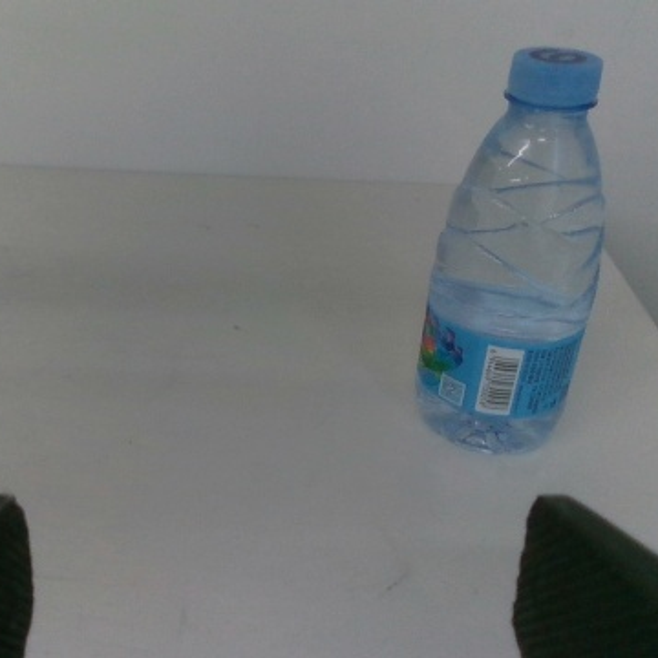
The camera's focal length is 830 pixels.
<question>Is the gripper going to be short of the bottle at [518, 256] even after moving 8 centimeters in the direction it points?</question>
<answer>yes</answer>
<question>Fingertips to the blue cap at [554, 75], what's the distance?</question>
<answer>approx. 23.3 centimeters</answer>
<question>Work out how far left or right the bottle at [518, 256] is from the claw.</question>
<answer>right 10.1 centimeters</answer>
